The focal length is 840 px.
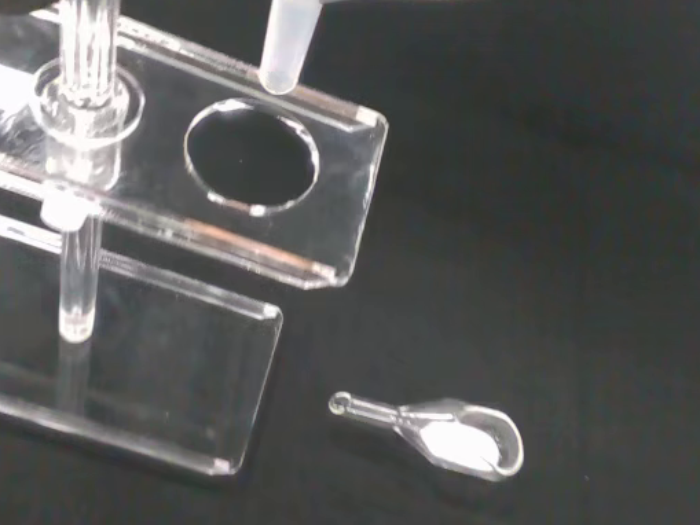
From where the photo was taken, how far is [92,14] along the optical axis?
0.826 ft

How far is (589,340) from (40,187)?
0.362 meters

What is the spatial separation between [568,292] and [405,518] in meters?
0.187

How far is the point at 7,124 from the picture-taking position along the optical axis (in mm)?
262

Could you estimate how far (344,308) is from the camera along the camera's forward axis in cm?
47.7

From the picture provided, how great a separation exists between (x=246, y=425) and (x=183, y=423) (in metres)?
0.032

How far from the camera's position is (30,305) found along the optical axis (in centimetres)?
42.2

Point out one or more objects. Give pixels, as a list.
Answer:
- clear scoop (443, 429)

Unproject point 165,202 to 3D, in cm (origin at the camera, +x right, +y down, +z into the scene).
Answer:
(-5.9, -1.9, 26.5)

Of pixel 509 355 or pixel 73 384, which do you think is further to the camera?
pixel 509 355

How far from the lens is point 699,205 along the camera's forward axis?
605 mm

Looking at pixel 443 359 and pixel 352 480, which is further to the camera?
pixel 443 359

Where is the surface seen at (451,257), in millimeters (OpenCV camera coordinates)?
(63, -3, 517)

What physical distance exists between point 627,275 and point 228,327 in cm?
26.7

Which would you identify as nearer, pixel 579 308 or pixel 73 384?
pixel 73 384

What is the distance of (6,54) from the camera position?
274 millimetres

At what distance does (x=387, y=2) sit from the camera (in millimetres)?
616

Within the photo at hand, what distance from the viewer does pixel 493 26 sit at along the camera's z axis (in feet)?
2.087
